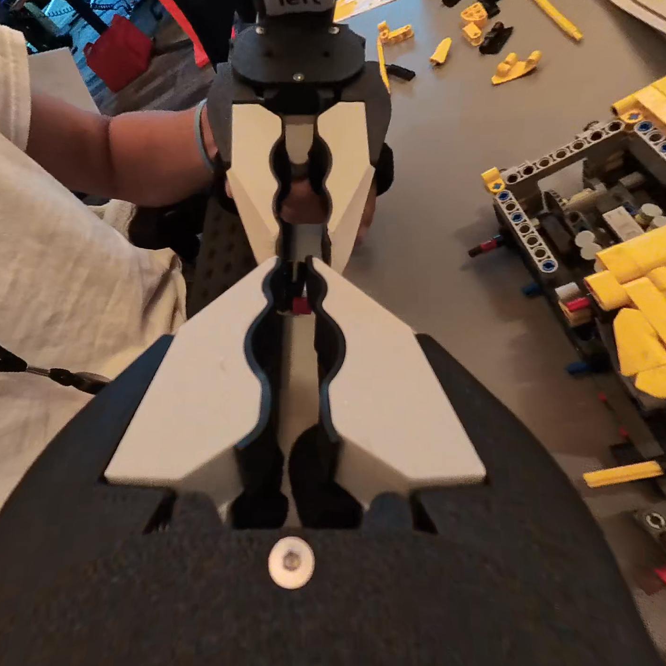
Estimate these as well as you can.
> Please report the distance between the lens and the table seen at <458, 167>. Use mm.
About 276 mm
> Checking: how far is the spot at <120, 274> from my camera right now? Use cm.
About 32.6 cm
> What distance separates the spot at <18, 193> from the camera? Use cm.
About 25.8 cm
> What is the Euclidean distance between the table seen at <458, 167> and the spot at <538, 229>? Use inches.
About 3.3 in
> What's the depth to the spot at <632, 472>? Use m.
About 0.156 m
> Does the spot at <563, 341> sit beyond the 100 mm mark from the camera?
Yep
